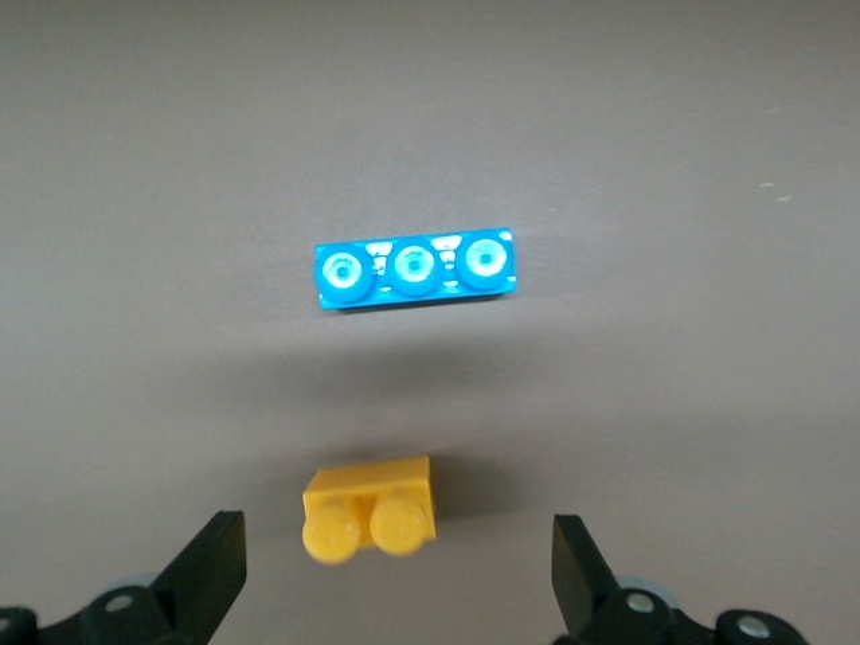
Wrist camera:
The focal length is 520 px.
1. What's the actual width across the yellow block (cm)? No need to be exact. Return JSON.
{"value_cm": 6}
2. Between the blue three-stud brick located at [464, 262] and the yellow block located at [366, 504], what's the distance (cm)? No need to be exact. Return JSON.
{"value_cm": 13}
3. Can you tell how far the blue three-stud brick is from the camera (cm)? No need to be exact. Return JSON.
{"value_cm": 24}
